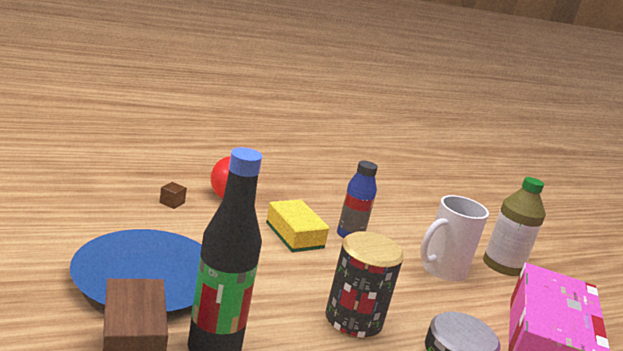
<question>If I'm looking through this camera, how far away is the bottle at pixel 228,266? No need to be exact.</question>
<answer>The bottle at pixel 228,266 lies at roughly 60 centimetres from the camera.</answer>
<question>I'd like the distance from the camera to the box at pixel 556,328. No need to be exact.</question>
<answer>The distance from the camera to the box at pixel 556,328 is 72 centimetres.</answer>
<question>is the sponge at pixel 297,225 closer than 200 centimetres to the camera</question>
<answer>Yes</answer>
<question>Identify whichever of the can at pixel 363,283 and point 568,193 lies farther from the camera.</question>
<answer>Of the can at pixel 363,283 and point 568,193, the more distant from the viewpoint is point 568,193.</answer>
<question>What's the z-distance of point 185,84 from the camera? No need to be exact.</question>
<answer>In this image, the depth of point 185,84 is roughly 151 centimetres.</answer>
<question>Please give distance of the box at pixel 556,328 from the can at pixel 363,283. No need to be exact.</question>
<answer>The distance from the box at pixel 556,328 to the can at pixel 363,283 is 24 centimetres.</answer>
